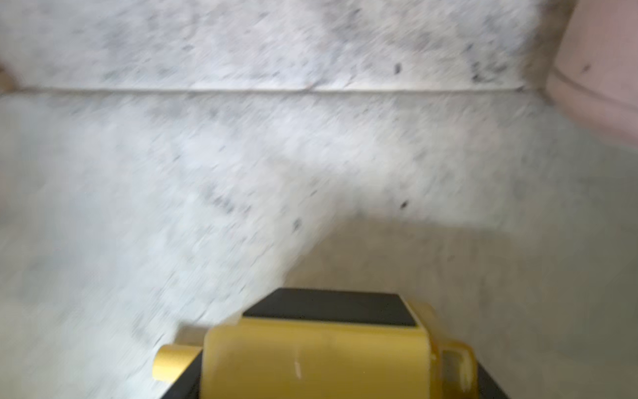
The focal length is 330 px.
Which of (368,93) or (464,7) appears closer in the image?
(464,7)

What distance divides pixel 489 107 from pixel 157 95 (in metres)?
0.14

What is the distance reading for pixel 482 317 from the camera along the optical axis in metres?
0.11

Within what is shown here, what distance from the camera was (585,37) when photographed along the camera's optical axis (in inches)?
3.35

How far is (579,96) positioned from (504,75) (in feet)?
0.12

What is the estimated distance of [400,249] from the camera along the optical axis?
124 mm

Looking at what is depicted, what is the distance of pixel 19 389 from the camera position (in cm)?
11.9

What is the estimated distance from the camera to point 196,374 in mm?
83

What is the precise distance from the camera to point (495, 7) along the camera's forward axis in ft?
0.35

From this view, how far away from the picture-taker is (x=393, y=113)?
13.2 centimetres

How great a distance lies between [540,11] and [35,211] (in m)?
0.20

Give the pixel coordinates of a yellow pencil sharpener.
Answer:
(314,394)

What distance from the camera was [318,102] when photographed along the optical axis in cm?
13.8

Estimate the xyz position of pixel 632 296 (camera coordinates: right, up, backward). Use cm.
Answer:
(10.5, -3.0, -10.8)

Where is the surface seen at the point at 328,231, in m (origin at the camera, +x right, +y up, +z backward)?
(0.004, -0.011, -0.129)

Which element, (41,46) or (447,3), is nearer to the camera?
(447,3)
